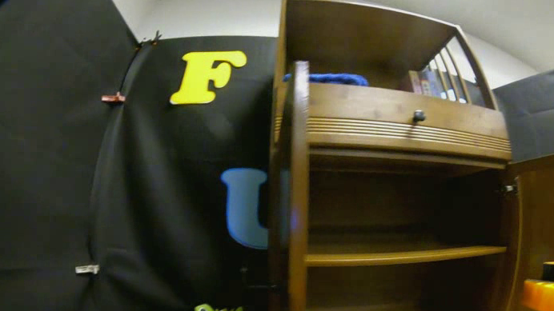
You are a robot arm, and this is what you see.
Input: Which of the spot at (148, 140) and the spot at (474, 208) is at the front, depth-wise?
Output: the spot at (474, 208)
